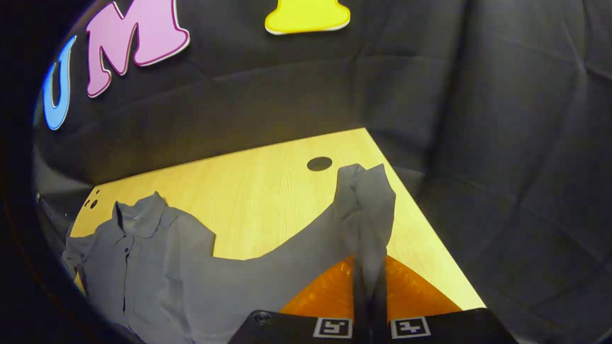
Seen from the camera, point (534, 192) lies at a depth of 26 cm.
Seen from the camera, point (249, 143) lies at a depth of 57 cm.
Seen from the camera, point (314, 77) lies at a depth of 45 cm.
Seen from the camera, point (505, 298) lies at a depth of 33 cm.
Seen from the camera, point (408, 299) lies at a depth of 8 cm.
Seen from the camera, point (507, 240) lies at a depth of 33 cm.
